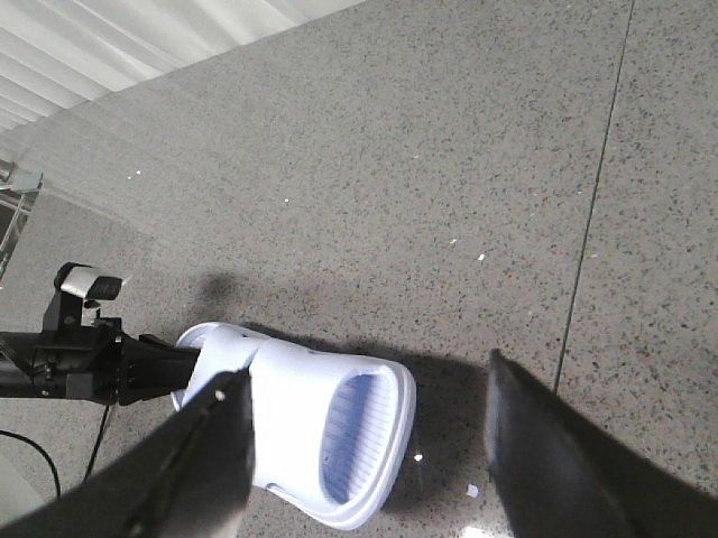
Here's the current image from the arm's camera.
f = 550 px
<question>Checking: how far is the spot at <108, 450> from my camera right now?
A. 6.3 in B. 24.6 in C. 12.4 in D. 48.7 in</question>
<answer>B</answer>
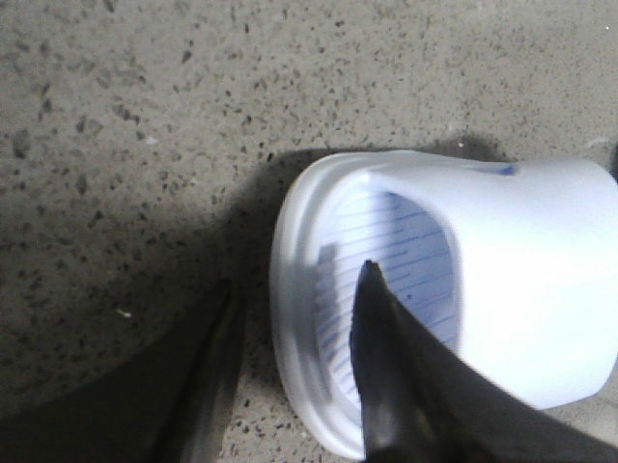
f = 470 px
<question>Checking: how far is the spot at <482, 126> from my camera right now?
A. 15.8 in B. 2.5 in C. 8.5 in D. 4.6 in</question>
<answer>C</answer>
